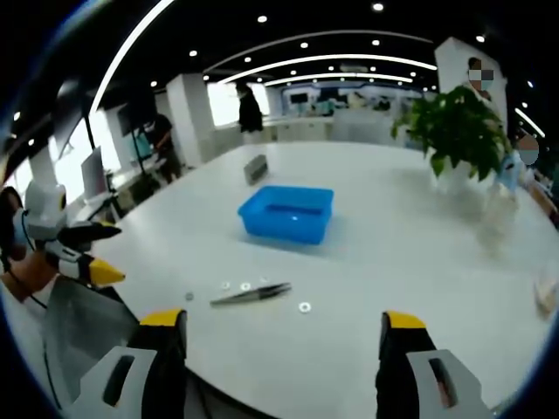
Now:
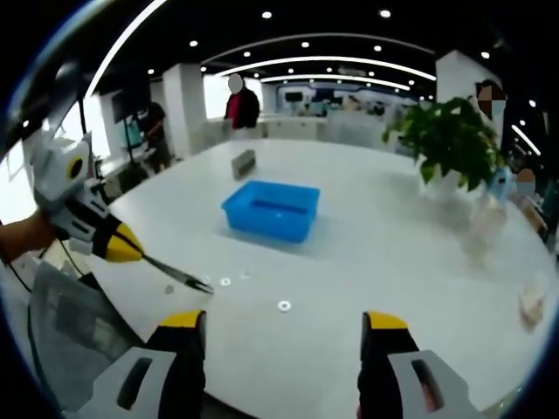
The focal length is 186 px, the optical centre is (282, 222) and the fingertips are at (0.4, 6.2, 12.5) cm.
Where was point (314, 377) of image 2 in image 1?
[334, 376]
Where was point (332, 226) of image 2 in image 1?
[347, 225]
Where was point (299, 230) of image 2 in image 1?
[315, 231]
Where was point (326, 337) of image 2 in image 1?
[345, 336]
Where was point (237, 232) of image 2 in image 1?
[254, 237]
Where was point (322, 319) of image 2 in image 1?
[342, 318]
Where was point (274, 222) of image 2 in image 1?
[290, 225]
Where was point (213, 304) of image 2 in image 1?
[232, 309]
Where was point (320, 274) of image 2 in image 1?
[338, 274]
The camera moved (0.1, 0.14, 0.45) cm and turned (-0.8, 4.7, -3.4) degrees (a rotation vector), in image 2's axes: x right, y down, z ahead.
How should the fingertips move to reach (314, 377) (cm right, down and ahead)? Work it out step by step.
In image 1: (334, 376)
Lens distortion: too large to triangulate
Depth by eye ≈ 14.8 cm
Right of the camera ≈ 3.6 cm
Down from the camera ≈ 17.1 cm
Offset = (right, down, depth) − fingertips = (3.6, 17.1, 14.8) − (0.4, 6.2, 12.5) = (3.2, 10.9, 2.3) cm
Between the fingers? no
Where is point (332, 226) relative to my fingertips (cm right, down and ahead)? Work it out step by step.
In image 1: (347, 225)
Lens distortion: small
Corrected for the turn = (347, 225) rotated by (0.8, -4.7, 3.4) degrees = (330, 226)
Parallax in x = 330 − 332 = -2 px, too small to triangulate
Depth by eye ≈ 36.6 cm
Right of the camera ≈ 10.2 cm
Down from the camera ≈ 0.9 cm
Offset = (right, down, depth) − fingertips = (10.2, 0.9, 36.6) − (0.4, 6.2, 12.5) = (9.8, -5.3, 24.1) cm
Between the fingers? no
